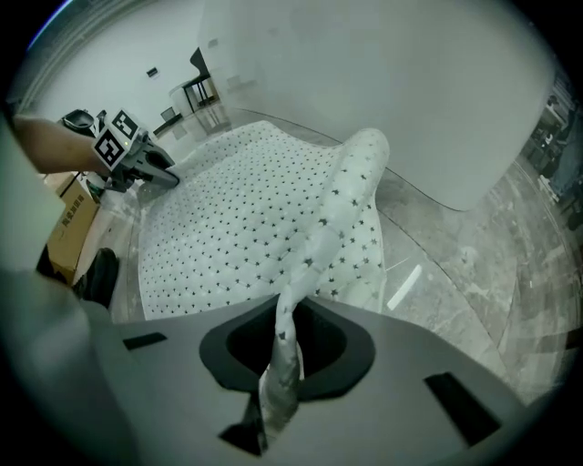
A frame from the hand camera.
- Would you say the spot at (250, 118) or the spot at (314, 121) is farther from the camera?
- the spot at (250, 118)
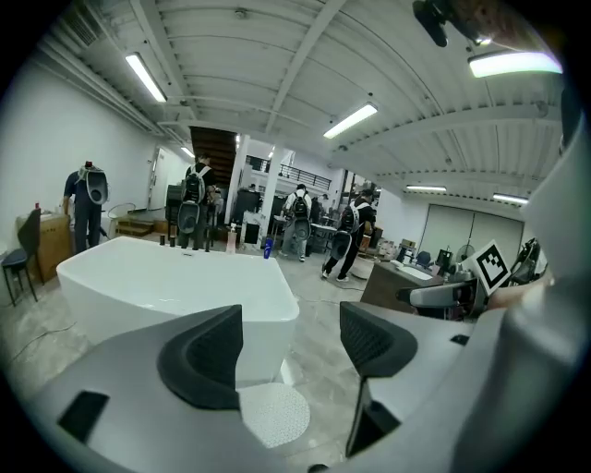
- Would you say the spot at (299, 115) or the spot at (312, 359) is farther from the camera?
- the spot at (299, 115)
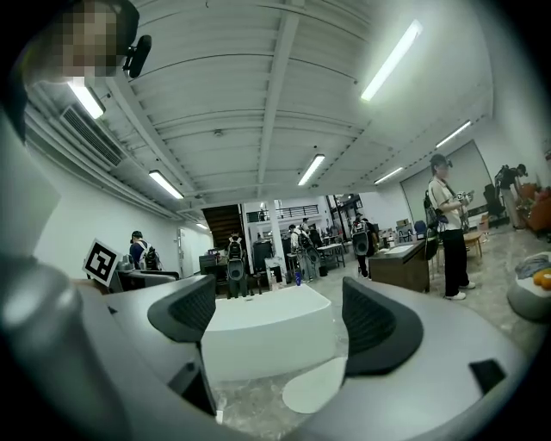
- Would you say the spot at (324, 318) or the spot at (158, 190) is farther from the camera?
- the spot at (158, 190)
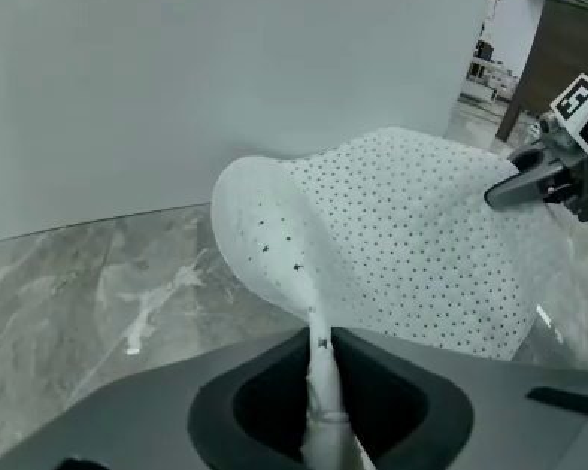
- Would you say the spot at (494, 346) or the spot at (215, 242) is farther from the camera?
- the spot at (215, 242)
